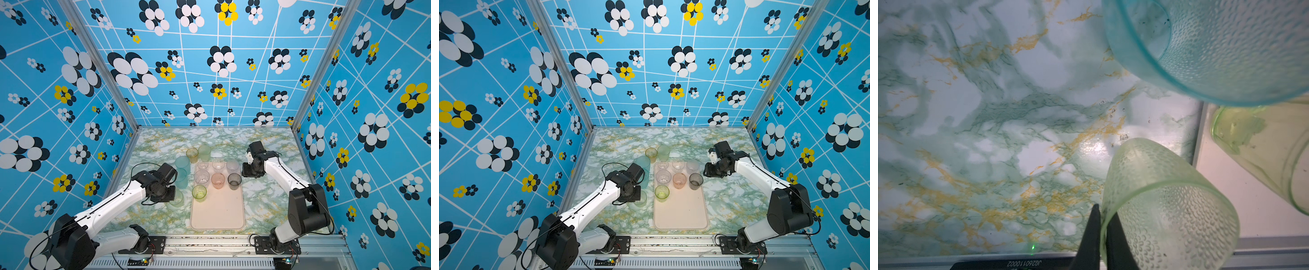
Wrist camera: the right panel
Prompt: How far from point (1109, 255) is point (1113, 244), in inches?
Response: 0.2 in.

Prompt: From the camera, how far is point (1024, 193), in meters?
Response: 0.180 m.

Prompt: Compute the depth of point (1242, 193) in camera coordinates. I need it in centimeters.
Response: 18.8 cm.

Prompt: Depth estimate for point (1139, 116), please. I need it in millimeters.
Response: 159 mm.

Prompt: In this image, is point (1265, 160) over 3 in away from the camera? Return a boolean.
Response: True

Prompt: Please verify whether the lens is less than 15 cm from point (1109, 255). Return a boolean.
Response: True

